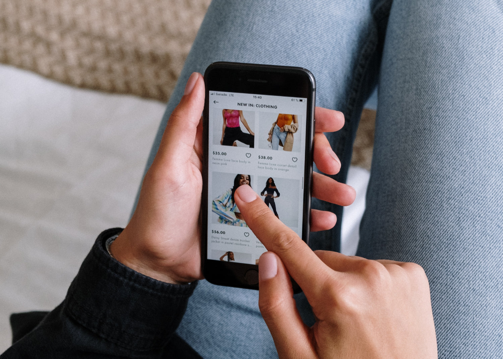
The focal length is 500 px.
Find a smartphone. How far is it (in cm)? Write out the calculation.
Location: (254, 158)
Opposite edges: (234, 285), (268, 66)
Apparent size = √((268 − 234)² + (285 − 66)²) = 222 px
Real size ≈ 14.0 cm
Distance = focal length × real size ÷ apparent size = 500 × 14.0 ÷ 222 = 31.5 cm
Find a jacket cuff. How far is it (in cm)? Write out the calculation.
Location: (124, 300)
Opposite edges: (76, 276), (176, 326)
Apparent size = √((176 − 76)² + (326 − 276)²) = 112 px
Real size ≈ 6.6 cm
Distance = focal length × real size ÷ apparent size = 500 × 6.6 ÷ 112 = 29.5 cm
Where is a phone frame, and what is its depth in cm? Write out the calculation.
Location: (255, 86)
Opposite edges: (231, 285), (267, 66)
Apparent size = √((267 − 231)² + (285 − 66)²) = 222 px
Real size ≈ 13.7 cm
Distance = focal length × real size ÷ apparent size = 500 × 13.7 ÷ 222 = 30.9 cm
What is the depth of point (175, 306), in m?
0.306
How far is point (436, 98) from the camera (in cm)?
32.4
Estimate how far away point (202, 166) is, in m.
0.323
